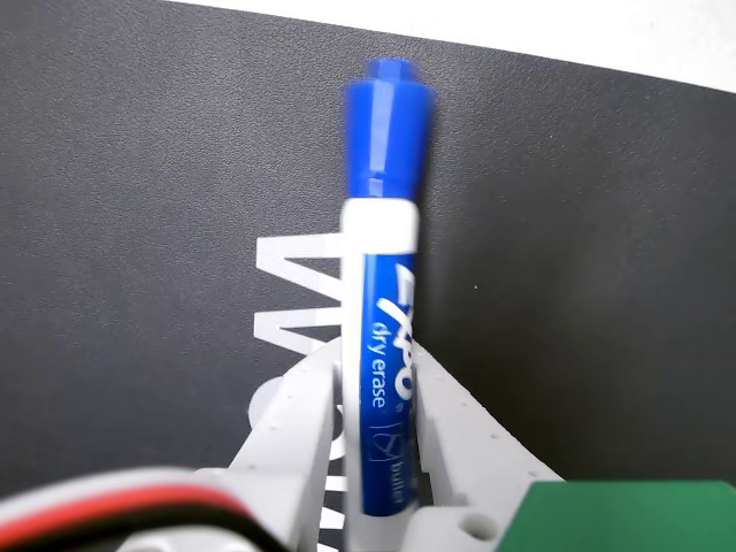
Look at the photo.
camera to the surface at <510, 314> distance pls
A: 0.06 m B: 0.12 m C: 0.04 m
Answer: B
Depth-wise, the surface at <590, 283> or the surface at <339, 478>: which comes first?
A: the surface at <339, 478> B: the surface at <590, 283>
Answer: B
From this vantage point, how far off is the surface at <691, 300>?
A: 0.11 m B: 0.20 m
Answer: A
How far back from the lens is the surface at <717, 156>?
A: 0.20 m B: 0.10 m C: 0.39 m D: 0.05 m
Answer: B
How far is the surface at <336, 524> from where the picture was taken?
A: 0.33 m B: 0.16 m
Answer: B
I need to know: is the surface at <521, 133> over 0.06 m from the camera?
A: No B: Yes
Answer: B
